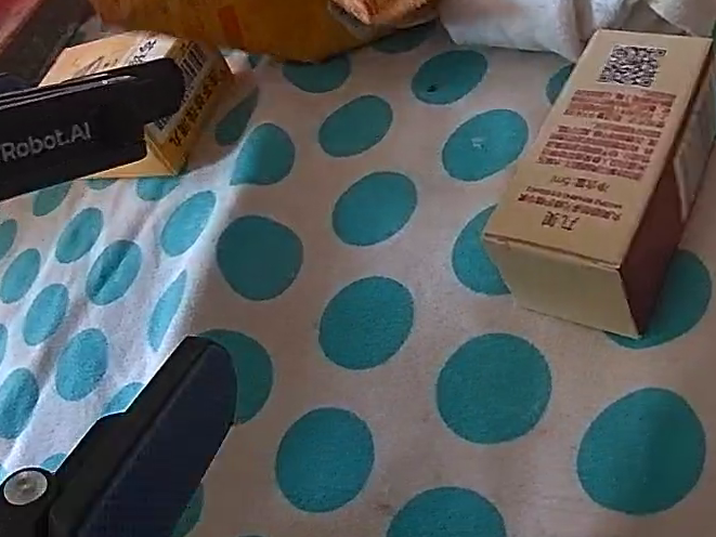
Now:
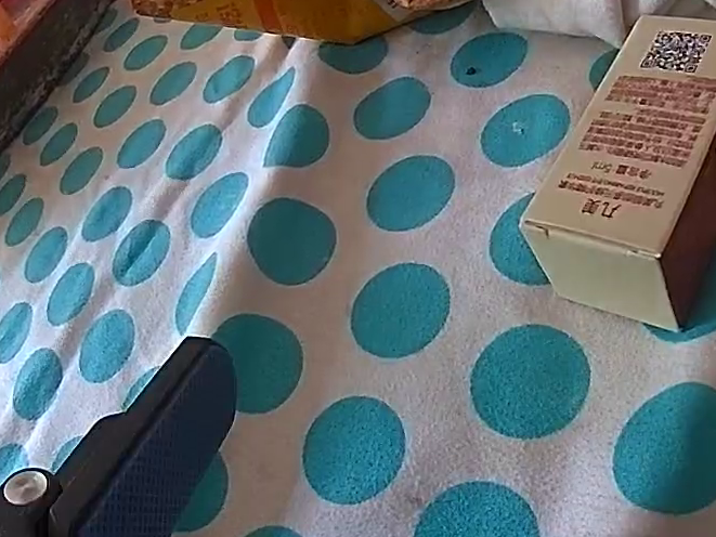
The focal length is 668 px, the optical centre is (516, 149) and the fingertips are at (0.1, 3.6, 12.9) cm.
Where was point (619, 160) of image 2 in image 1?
[577, 173]
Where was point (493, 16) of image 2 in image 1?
[452, 34]
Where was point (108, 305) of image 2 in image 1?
[83, 324]
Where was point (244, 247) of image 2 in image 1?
[213, 264]
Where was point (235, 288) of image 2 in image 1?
[205, 305]
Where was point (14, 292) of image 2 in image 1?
out of view
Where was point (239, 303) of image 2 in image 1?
[210, 319]
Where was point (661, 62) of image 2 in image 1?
[617, 76]
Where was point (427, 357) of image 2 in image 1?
[392, 368]
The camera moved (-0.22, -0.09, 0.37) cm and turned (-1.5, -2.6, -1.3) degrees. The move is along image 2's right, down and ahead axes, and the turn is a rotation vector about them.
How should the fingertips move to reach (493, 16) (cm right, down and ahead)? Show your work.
In image 1: (452, 34)
Lens distortion: small
Without the rotation = (452, 34) rotated by (1.5, 2.6, 1.3) degrees = (485, 15)
Parallax in x = 485 - 493 = -8 px, too small to triangulate
Estimated depth ≈ 19.5 cm
Right of the camera = (x - centre x) × depth / focal length = (493 - 516) × 19.5 / 668 = -0.7 cm
Down from the camera = (y - centre y) × depth / focal length = (16 - 149) × 19.5 / 668 = -3.9 cm
Offset = (right, down, depth) - fingertips = (-0.7, -3.9, 19.5) - (0.1, 3.6, 12.9) = (-0.8, -7.5, 6.6) cm
Is that point where the fingertips would close? no
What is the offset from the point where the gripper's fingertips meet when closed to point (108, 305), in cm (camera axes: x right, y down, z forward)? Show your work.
In image 1: (83, 324)
Lens distortion: too large to triangulate
Estimated depth ≈ 17.3 cm
Right of the camera ≈ -12.5 cm
Down from the camera ≈ 4.8 cm
Offset = (right, down, depth) - fingertips = (-12.5, 4.8, 17.3) - (0.1, 3.6, 12.9) = (-12.6, 1.2, 4.4) cm
Is that point where the fingertips would close? no
